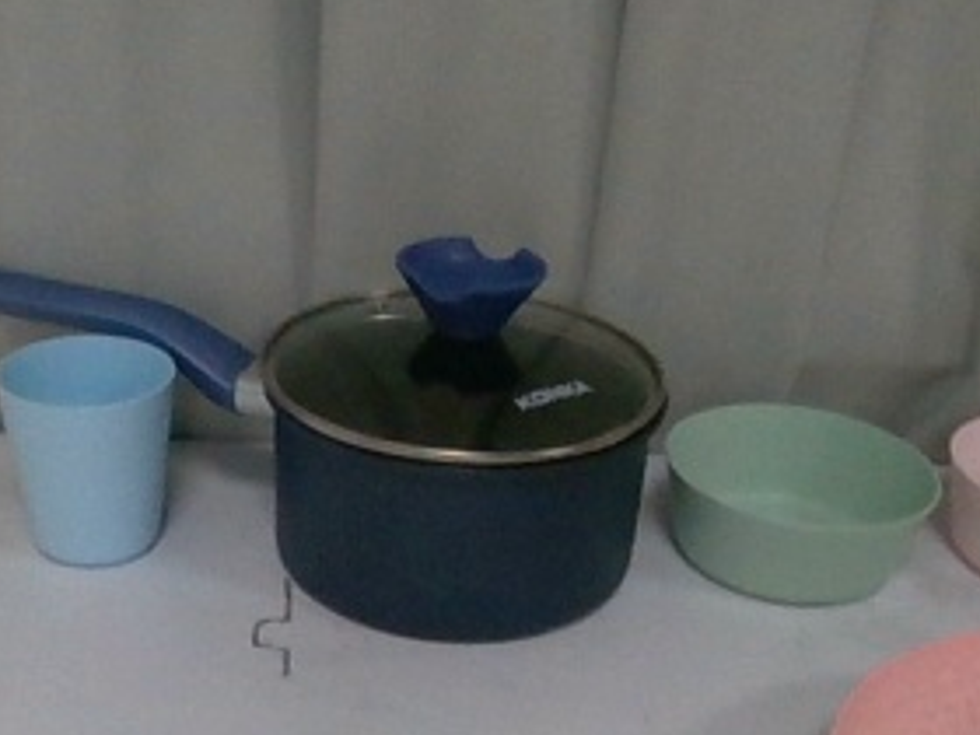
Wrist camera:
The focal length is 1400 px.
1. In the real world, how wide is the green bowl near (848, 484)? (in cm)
11.5 centimetres
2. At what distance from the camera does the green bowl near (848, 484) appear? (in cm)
65.7 centimetres
